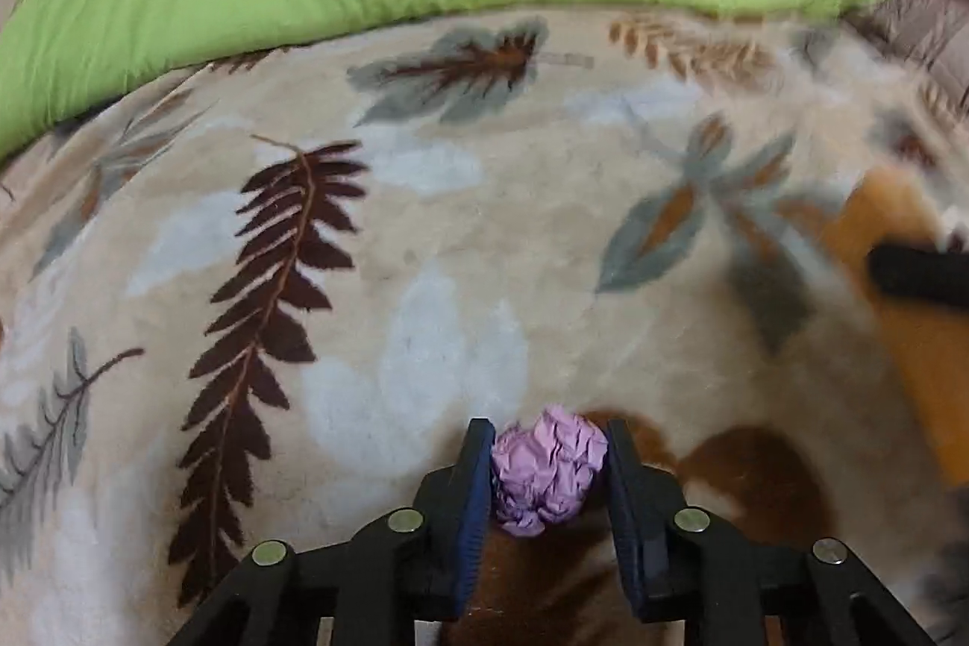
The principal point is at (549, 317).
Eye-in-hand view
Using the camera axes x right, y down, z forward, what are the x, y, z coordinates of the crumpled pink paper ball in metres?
(0.000, 0.036, 0.103)

